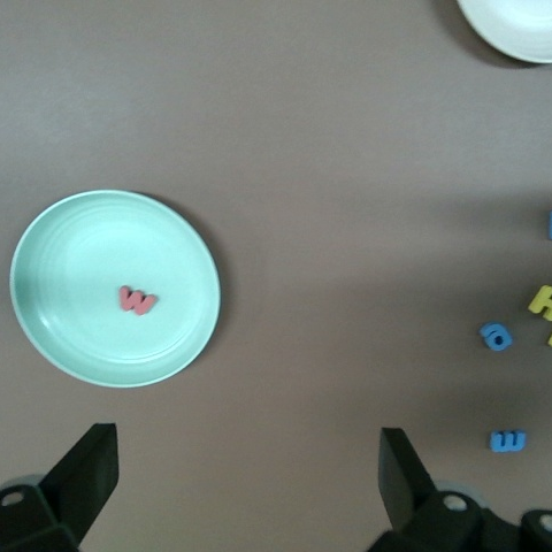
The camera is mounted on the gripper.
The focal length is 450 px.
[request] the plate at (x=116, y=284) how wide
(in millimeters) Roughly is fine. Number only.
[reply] 198
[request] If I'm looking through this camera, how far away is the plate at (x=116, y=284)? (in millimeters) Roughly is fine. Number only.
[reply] 450
